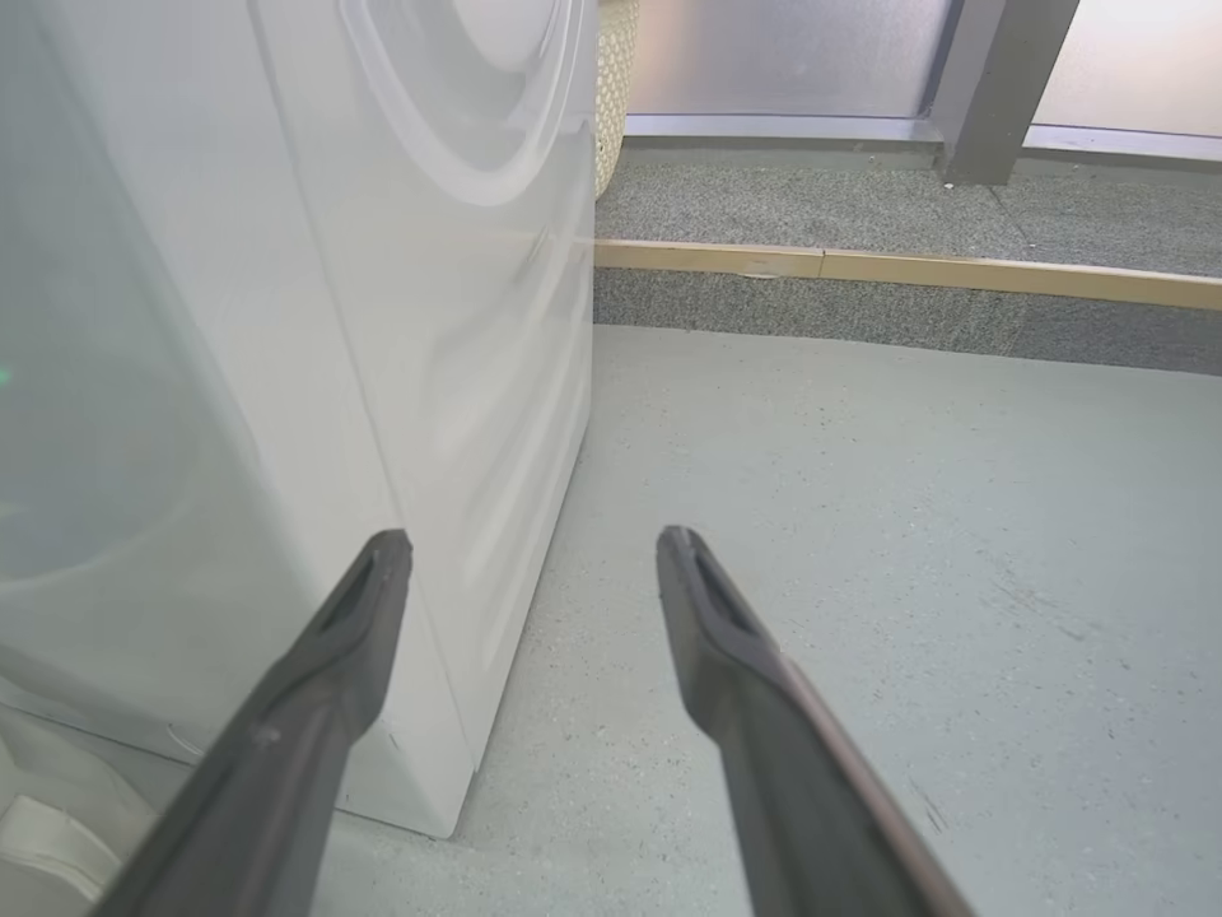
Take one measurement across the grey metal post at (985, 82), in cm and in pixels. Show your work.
True size ≈ 12.8 cm
Edge pixels: (942, 70), (1040, 98)
Apparent size = √((1040 - 942)² + (98 - 70)²) = 102 px
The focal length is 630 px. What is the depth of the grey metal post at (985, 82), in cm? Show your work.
Distance = focal length × true size / apparent size = 630 × 12.8 / 102 = 79.1 cm
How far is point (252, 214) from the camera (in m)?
0.140
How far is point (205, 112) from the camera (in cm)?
12.2
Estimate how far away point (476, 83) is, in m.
0.251
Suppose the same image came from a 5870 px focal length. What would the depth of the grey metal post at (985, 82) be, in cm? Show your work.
Distance = focal length × true size / apparent size = 5870 × 12.8 / 102 = 736.6 cm
